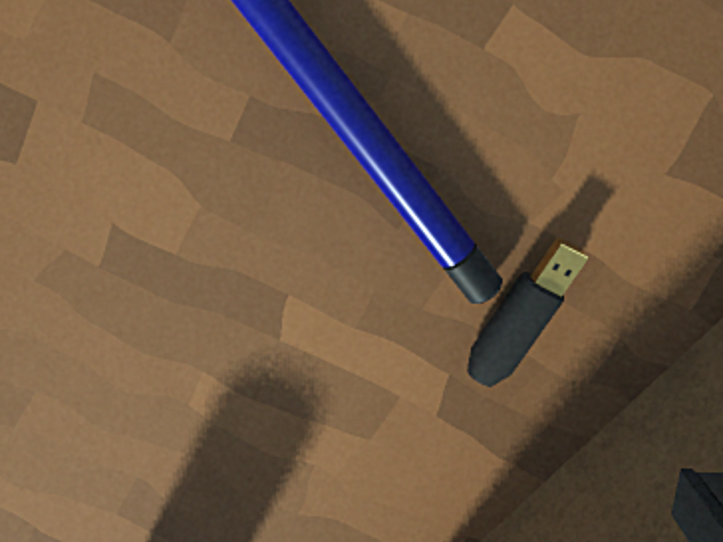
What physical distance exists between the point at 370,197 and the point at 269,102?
35mm

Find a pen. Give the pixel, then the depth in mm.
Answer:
[316, 74], 172 mm

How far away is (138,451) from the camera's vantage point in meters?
0.221

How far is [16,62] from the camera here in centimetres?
17.8

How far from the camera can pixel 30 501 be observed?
0.741ft

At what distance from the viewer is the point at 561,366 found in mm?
215

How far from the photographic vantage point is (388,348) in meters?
0.211

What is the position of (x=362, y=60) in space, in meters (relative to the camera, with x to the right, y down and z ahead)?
(0.000, -0.050, 0.182)

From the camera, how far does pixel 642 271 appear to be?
206mm

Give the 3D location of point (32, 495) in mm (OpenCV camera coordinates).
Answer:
(-100, 69, 225)

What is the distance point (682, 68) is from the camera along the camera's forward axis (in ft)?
0.611

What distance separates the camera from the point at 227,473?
225 mm

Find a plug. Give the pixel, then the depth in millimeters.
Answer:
[523, 314], 197 millimeters
